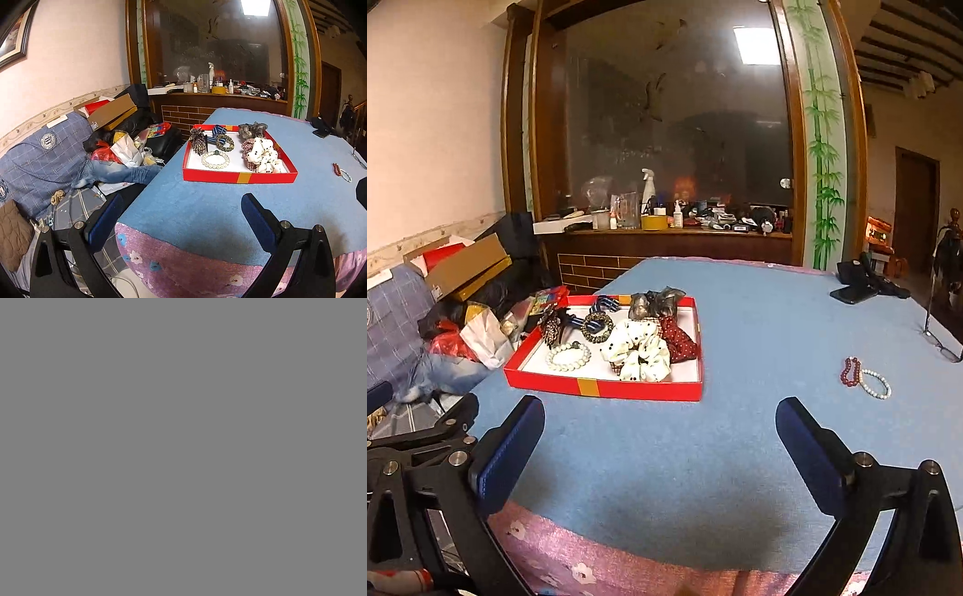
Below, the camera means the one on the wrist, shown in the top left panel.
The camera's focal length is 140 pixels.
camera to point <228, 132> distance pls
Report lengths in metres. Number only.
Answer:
0.483
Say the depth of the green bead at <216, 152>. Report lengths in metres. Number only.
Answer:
0.355
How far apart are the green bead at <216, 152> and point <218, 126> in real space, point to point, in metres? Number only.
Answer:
0.159
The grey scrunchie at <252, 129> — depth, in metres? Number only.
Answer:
0.393
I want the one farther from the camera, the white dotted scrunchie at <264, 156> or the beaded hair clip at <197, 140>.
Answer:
beaded hair clip
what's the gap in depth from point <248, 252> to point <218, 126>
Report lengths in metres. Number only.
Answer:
0.333
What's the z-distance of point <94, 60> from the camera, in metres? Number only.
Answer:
1.017
